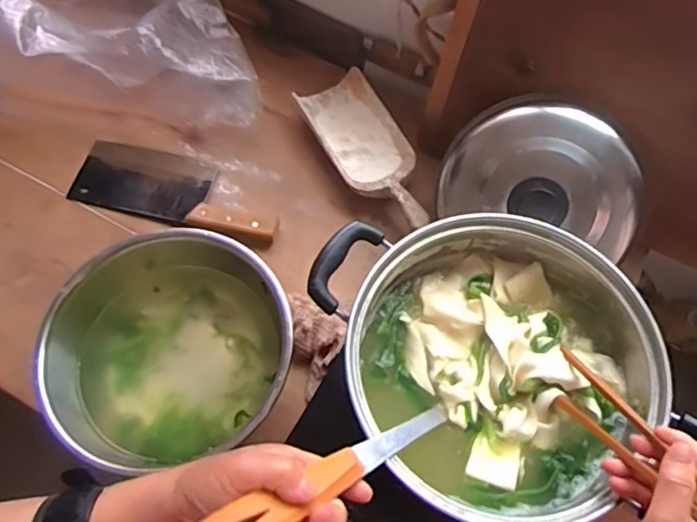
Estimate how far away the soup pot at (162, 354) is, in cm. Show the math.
Edges: (34, 354), (292, 354)
Actual size ≈ 28.3 cm
Size in pixels = 292 - 34 = 258 px
Focal length ≈ 560 px
Depth = focal length · actual size / size in pixels = 560 · 28.3 / 258 = 61.4 cm
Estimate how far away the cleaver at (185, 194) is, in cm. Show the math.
Edges: (77, 173), (279, 224)
Actual size ≈ 27.9 cm
Size in pixels = √((279 - 77)² + (224 - 173)²) = 208 px
Depth = focal length · actual size / size in pixels = 560 · 27.9 / 208 = 75.1 cm
